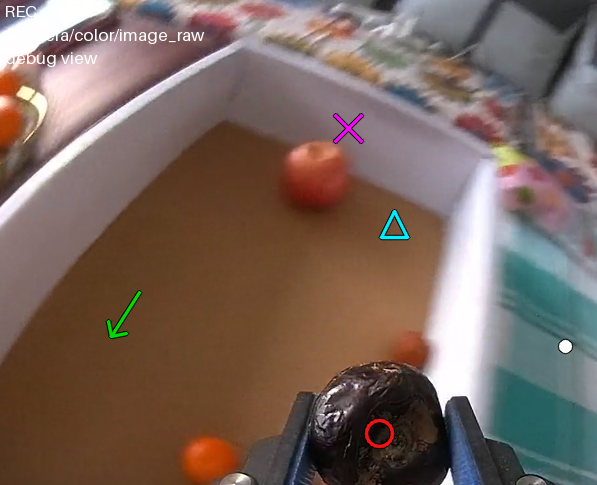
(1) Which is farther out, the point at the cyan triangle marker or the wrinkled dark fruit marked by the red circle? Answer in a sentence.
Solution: I think the point at the cyan triangle marker.
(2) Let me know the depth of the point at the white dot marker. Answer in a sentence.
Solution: The point at the white dot marker sits about 0.37 m away.
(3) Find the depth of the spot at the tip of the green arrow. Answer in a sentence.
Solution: That's 0.27 m.
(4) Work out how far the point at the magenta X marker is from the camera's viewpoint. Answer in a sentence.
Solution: That's 0.43 m.
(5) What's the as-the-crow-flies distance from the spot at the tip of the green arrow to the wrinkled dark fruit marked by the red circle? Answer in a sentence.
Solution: They're about 0.24 m apart.
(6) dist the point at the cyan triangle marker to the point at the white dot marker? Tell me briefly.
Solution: Roughly 0.23 m.
